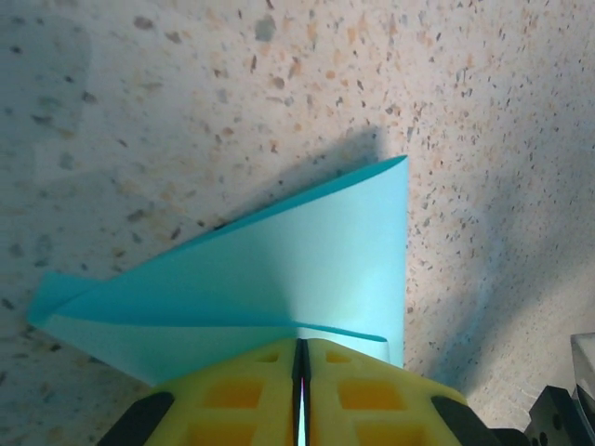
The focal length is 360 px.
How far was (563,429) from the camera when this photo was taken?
0.511 ft

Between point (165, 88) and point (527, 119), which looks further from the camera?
point (527, 119)

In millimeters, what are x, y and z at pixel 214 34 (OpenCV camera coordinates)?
(-14, -33, 62)

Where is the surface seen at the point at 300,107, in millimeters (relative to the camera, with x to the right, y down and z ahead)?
(1, -25, 78)

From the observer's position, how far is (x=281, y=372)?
7.0 centimetres

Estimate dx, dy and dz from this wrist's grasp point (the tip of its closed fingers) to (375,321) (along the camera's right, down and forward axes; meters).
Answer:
(0.024, -0.001, 0.026)

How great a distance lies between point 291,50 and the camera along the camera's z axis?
73 millimetres

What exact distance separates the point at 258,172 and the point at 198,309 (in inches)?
1.23

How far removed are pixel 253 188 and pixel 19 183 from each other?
0.040 meters

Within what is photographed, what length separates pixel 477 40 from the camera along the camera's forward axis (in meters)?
0.113

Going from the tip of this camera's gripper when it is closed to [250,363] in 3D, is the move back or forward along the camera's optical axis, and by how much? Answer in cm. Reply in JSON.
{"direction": "back", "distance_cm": 2.0}

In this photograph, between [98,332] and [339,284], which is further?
[339,284]

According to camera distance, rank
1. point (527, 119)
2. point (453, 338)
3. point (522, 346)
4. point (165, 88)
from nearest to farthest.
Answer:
1. point (165, 88)
2. point (527, 119)
3. point (453, 338)
4. point (522, 346)

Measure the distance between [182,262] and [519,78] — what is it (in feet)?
0.468

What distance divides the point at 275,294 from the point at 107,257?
3.7 cm

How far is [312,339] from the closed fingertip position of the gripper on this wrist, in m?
0.010

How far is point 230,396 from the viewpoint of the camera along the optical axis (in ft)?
0.223

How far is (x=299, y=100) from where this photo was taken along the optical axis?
78 millimetres

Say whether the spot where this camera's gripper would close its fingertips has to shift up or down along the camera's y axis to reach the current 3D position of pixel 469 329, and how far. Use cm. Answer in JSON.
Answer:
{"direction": "down", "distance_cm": 2.1}

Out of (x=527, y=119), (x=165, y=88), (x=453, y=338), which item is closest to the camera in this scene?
(x=165, y=88)

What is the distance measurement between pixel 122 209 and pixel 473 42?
0.370ft

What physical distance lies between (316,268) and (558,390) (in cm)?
15.9

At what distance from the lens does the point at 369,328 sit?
0.387ft

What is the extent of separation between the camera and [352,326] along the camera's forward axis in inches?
4.32

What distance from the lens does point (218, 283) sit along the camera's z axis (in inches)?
2.98

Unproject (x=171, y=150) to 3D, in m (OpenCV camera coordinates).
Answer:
(-0.022, -0.013, 0.064)

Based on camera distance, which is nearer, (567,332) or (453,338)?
(453,338)
